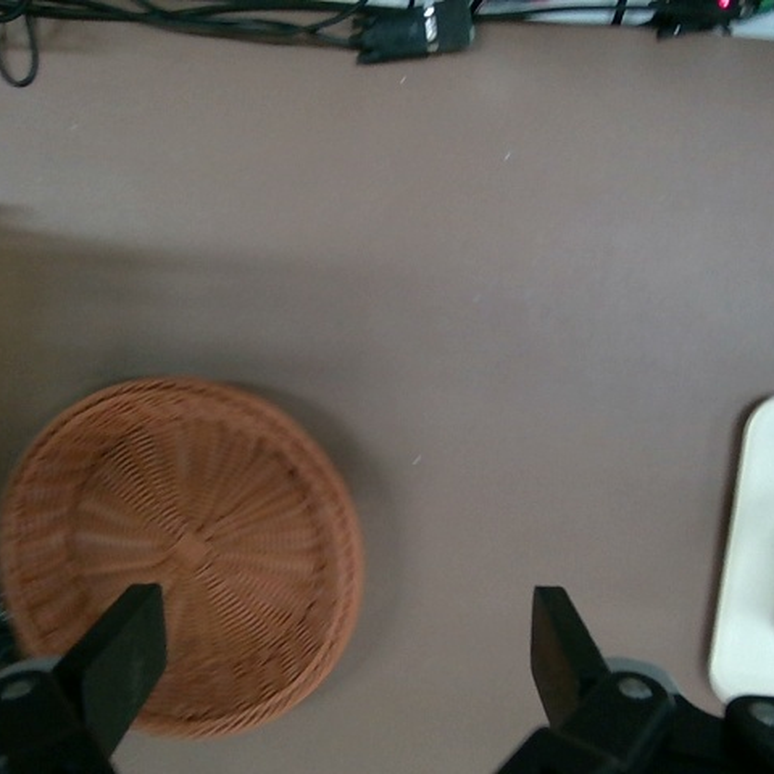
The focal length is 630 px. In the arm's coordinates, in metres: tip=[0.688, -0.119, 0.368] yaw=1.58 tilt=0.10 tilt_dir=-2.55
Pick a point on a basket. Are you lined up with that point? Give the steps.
Basket: at (178, 549)
Going straight down, the gripper lands at: (406, 421)
Gap right in the image ≈ -0.193 m
Gap up in the image ≈ -0.106 m
Image right, in the arm's axes = (cos(yaw), sin(yaw)) = (cos(1.58), sin(1.58)) = (-0.009, 1.000)
Image up, in the arm's axes = (-sin(yaw), cos(yaw)) = (-1.000, -0.009)
Move = gap right · image right + gap up · image up = -0.193 · (-0.009, 1.000) + (-0.106) · (-1.000, -0.009) = (0.108, -0.192) m
Goal = tip + move = (0.688, -0.119) + (0.108, -0.192) = (0.796, -0.311) m
Distance to move = √(0.108² + (-0.192)²) = 0.220 m
Lined up (within 0.02 m)? 0.220 ≥ 0.02, so no
